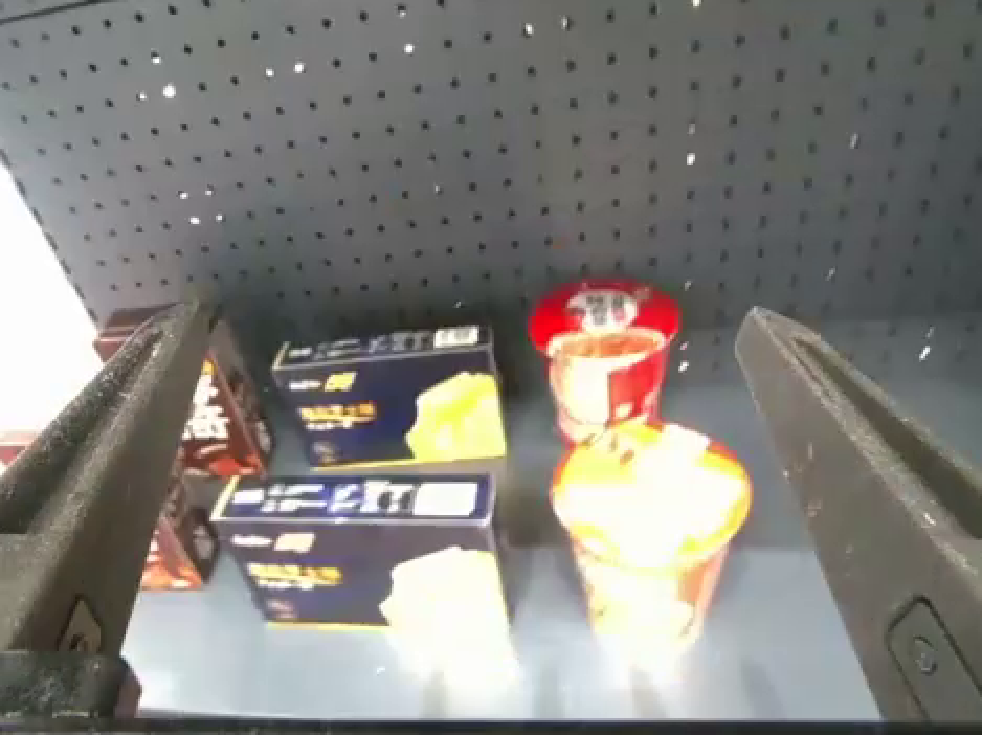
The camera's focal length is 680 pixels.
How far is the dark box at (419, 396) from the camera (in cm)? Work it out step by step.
Actual size ≈ 15.3 cm
Edges: (290, 408), (497, 390)
Size in pixels = sqrt((497 - 290)^2 + (408 - 390)^2) = 208 px
Distance = focal length * actual size / size in pixels = 680 * 15.3 / 208 = 50.0 cm
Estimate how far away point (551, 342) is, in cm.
45.7
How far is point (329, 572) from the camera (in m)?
0.389
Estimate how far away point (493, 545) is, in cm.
35.2
